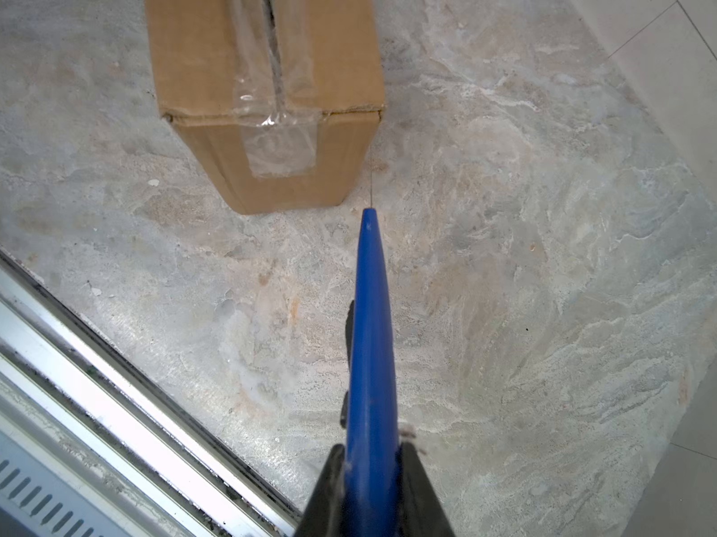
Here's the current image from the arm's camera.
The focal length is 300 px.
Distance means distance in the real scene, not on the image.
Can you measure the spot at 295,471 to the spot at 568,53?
Straight line: 24.7 inches.

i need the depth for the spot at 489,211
Depth: 15.3 inches.

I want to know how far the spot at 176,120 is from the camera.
It's roughly 6.6 inches from the lens.

